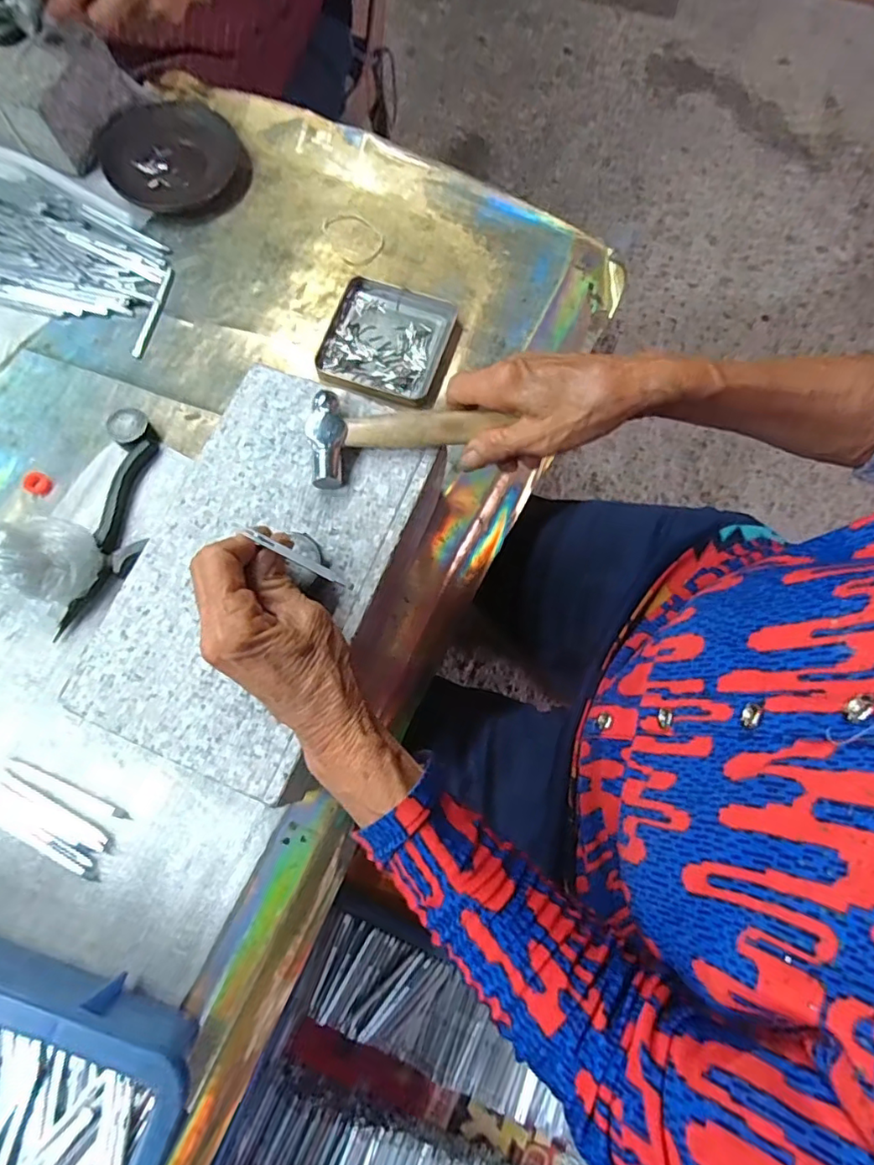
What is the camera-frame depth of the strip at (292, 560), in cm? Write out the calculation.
Edge pixels: (242, 531), (344, 588)
Real size across the view: about 5.7 cm
Size in pixels = sqrt((344 - 242)^2 + (588 - 531)^2) = 117 px
Focal length: about 560 px
Depth = focal length * real size / size in pixels = 560 * 5.7 / 117 = 27.3 cm
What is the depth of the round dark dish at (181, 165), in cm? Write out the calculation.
Edge pixels: (96, 158), (249, 158)
Real size across the view: about 14.2 cm
Size in pixels = 249 - 96 = 153 px
Depth = focal length * real size / size in pixels = 560 * 14.2 / 153 = 52.0 cm
